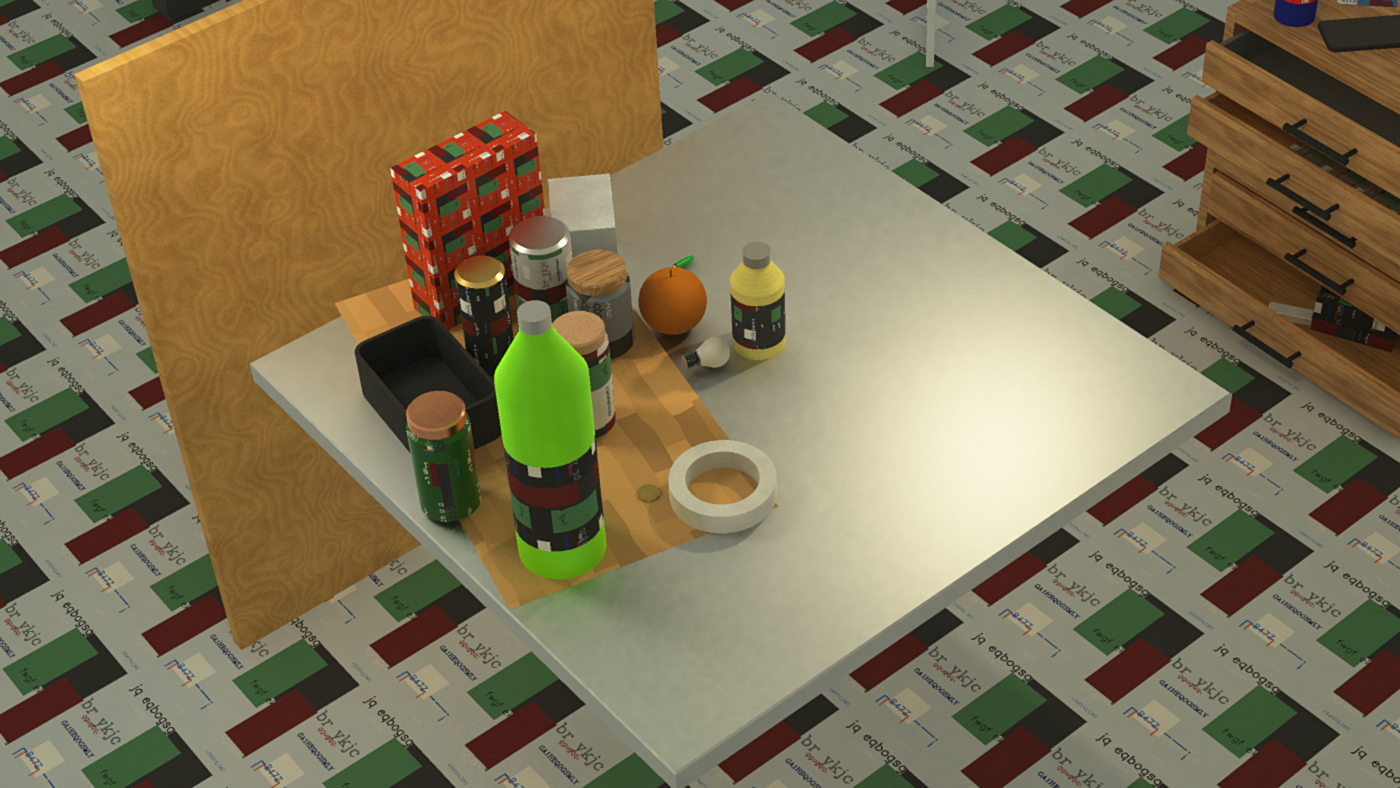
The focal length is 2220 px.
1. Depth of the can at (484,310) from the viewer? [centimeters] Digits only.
233
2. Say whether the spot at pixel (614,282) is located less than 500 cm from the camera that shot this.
yes
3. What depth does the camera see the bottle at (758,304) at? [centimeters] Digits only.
235
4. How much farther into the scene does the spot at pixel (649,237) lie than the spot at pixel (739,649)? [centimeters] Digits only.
46
